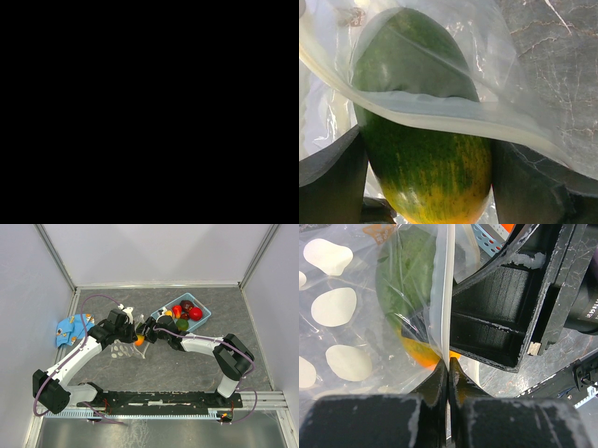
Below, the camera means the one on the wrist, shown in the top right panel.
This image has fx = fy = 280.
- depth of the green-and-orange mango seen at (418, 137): 11.4 cm
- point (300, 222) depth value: 6.9 cm
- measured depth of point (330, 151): 10.1 cm
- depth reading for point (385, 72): 11.6 cm
